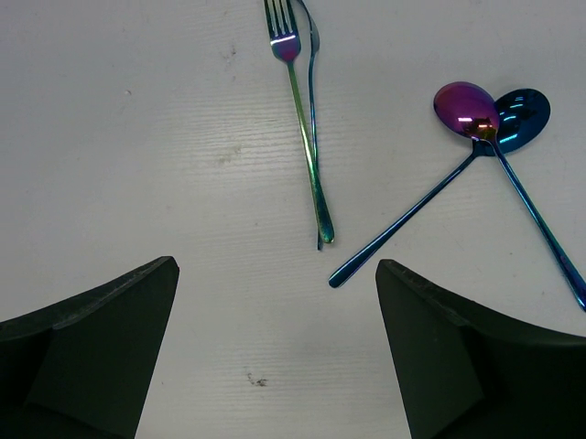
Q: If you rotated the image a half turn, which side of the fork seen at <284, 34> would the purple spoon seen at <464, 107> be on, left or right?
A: left
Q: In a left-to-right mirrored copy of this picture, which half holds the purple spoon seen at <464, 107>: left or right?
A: left
